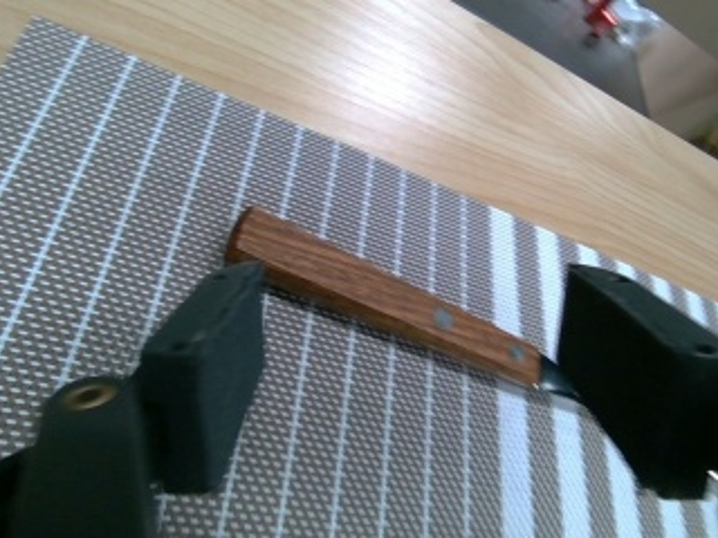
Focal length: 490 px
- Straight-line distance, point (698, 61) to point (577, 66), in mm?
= 421
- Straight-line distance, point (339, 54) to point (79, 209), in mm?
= 111
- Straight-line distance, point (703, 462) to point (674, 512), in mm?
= 121
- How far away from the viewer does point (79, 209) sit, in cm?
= 11.9
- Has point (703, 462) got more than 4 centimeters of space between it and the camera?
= yes
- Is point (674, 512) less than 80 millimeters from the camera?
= no
